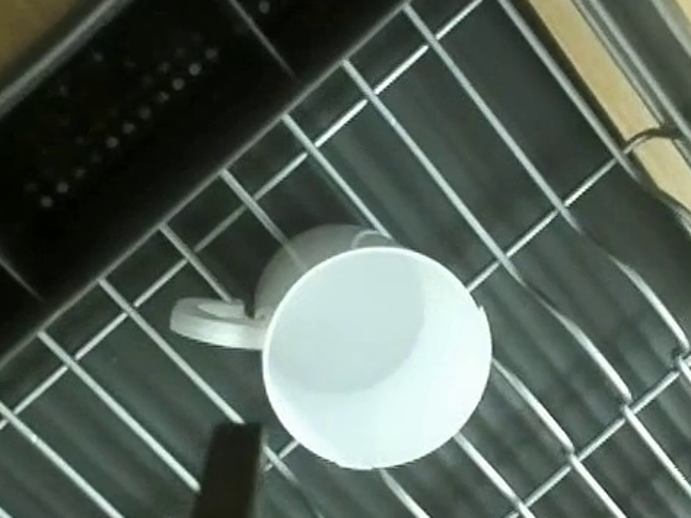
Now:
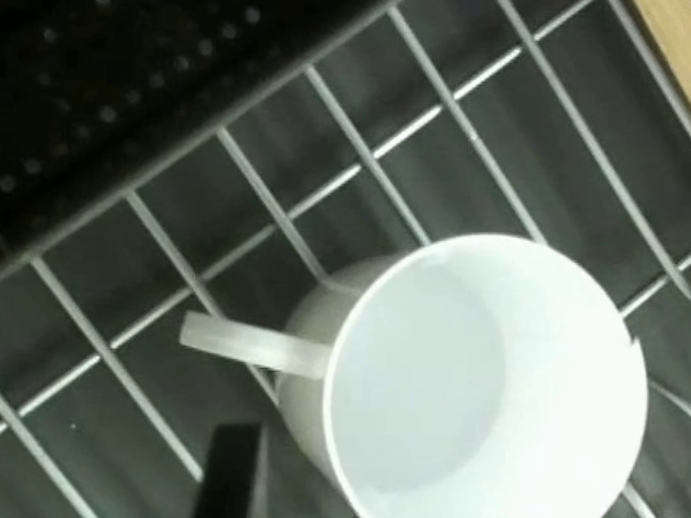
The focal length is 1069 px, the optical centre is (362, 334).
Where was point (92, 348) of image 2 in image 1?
[120, 308]
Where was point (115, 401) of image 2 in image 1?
[143, 342]
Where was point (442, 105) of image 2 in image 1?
[366, 99]
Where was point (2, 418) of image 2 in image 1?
[63, 362]
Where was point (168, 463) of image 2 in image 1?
[186, 383]
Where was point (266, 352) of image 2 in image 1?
[223, 336]
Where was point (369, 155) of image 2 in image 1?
[312, 145]
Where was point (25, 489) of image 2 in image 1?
[89, 407]
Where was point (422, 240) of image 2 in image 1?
[359, 202]
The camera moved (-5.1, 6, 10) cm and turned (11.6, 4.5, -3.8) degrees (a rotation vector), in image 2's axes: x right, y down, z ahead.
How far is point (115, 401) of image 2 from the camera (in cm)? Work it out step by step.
In image 1: (143, 342)
Lens distortion: small
Without the rotation = (143, 342) rotated by (-11.6, -4.5, 3.8) degrees = (41, 546)
Shift in y = 546 - 401 = 145 px
Pixels from centre = 546 - 334 = 212 px
Depth = (focal length * move down - pixels from centre * move ahead) / shift = (1069 * 6 - 212 * 10) / 145 = (6414 - 2120) / 145 = 4294 / 145 = 29.6 cm
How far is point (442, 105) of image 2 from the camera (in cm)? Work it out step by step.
In image 1: (366, 99)
Lens distortion: small
Without the rotation = (366, 99) rotated by (-11.6, -4.5, 3.8) degrees = (291, 317)
Shift in y = 317 - 105 = 212 px
Pixels from centre = 317 - 334 = -17 px
Depth = (focal length * move down - pixels from centre * move ahead) / shift = (1069 * 6 - (-17) * 10) / 212 = (6414 - (-170)) / 212 = 6584 / 212 = 31.1 cm
